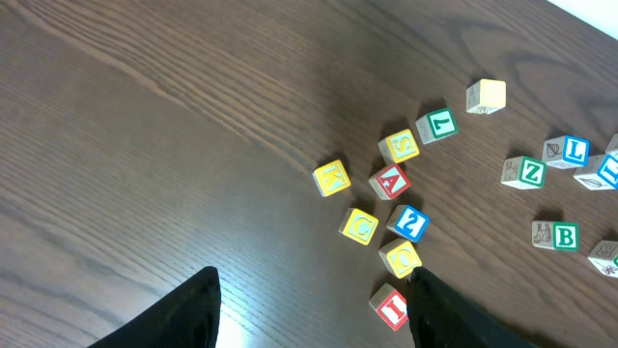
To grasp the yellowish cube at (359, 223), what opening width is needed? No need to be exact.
3 cm.

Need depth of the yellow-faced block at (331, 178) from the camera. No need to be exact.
33 cm.

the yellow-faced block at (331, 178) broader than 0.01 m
Yes.

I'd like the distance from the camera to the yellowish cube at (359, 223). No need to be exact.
33 cm.

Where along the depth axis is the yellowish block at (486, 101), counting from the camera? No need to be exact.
35 cm.

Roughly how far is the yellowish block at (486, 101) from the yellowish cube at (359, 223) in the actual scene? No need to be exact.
20 cm.

